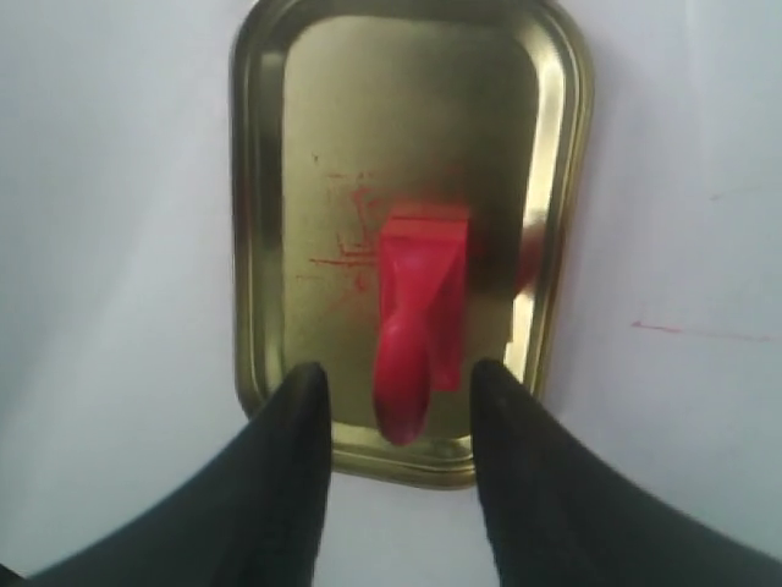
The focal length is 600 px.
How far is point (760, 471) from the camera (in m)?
0.164
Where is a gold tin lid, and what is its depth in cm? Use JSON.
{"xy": [251, 245], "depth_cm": 17.4}
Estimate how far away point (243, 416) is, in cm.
19.1
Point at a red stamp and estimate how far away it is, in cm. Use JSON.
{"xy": [422, 305], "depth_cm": 12.4}
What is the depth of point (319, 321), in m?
0.176
